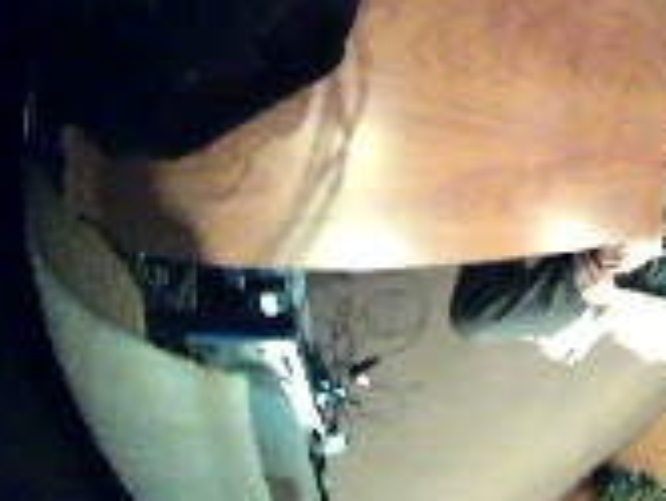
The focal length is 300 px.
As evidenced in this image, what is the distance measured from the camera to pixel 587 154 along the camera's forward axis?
20.5 cm

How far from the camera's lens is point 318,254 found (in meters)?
0.252

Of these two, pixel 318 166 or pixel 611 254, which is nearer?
pixel 318 166

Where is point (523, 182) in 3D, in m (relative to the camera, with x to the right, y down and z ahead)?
(0.154, -0.055, 0.221)

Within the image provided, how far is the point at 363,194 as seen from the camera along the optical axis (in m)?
0.230

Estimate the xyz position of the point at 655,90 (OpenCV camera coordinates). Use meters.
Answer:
(0.321, -0.171, 0.160)

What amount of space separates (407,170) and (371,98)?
2.26 inches

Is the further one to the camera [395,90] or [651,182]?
[651,182]

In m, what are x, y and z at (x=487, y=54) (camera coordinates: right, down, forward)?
(0.094, -0.143, 0.175)

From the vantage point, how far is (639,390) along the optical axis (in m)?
2.001

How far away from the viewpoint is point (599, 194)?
0.738ft

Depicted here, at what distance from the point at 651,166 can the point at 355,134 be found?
343 mm

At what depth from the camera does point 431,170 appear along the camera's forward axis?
22.0cm

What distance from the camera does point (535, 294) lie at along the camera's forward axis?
0.584 metres

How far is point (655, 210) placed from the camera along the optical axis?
0.772 ft

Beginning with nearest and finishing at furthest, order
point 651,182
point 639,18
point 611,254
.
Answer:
point 639,18 → point 651,182 → point 611,254

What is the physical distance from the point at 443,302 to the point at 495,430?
116.0 cm

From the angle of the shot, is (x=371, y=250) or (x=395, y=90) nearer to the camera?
(x=395, y=90)

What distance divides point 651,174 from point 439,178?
283mm

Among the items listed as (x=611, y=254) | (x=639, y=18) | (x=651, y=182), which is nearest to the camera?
(x=639, y=18)

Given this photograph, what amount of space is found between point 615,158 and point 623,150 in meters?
0.015

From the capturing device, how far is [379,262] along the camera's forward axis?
255mm

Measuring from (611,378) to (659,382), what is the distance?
1443 mm
